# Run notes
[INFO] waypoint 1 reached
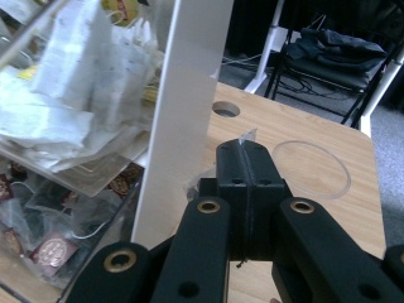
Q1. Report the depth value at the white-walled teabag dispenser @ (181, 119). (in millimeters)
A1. I'd say 177 mm.

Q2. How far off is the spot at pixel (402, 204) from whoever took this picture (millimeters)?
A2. 1215 mm or so.

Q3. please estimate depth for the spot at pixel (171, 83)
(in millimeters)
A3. Approximately 144 mm.

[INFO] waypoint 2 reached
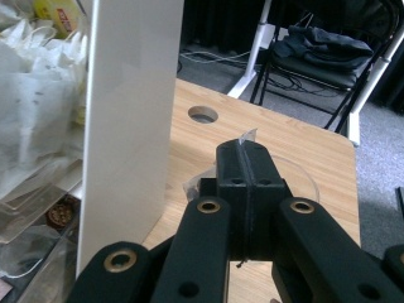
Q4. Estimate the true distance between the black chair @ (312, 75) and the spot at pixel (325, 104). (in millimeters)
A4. Just about 757 mm.

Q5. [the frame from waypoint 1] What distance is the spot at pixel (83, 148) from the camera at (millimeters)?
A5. The camera is 114 mm from the spot at pixel (83, 148).

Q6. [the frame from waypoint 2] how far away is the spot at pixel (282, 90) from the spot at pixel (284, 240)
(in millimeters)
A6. approx 1915 mm

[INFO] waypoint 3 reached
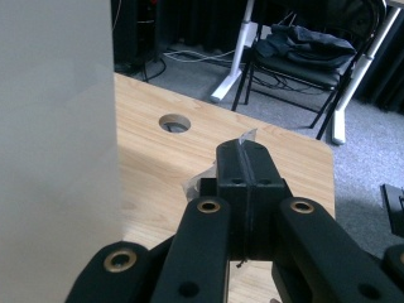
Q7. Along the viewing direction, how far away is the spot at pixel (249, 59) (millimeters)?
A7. Depth: 1228 mm.

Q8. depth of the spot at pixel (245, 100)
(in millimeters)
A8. Somewhere near 1661 mm.

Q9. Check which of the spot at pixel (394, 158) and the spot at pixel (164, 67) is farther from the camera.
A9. Farther: the spot at pixel (164, 67)

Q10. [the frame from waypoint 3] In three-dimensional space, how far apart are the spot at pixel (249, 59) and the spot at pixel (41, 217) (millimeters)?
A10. Roughly 1209 mm.

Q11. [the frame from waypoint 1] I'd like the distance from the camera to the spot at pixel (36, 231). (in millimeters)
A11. It's roughly 195 mm from the lens.

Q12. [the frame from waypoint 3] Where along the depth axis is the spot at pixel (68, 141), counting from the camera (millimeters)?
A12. Roughly 144 mm.

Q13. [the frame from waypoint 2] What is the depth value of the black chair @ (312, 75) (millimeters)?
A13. Roughly 1150 mm from the viewpoint.

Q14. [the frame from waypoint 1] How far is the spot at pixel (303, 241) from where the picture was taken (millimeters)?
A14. The spot at pixel (303, 241) sits about 60 mm away.

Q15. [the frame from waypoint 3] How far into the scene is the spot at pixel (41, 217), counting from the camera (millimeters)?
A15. Roughly 145 mm.

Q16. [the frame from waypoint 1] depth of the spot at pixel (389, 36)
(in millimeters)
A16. 979 mm or so.

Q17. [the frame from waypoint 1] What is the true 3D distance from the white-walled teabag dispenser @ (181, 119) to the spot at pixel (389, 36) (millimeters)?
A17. About 1140 mm apart.

